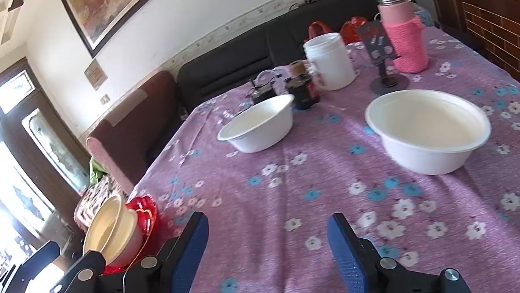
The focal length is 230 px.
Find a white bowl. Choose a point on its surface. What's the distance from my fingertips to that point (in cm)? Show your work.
Where the fingertips would meet: at (268, 219), depth ≈ 12.9 cm
White bowl: at (261, 126), depth ≈ 35.1 cm
Ahead = object depth − fingertip depth = 35.1 − 12.9 = 22.2 cm
Right of the fingertips ≈ -0.9 cm
Down from the fingertips ≈ -7.8 cm
Total distance = √(ahead² + right² + down²) = √(22.2² + (-0.9)² + (-7.8)²) = 23.5 cm
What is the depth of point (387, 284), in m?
0.061
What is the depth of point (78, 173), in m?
2.528
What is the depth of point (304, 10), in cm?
131.3
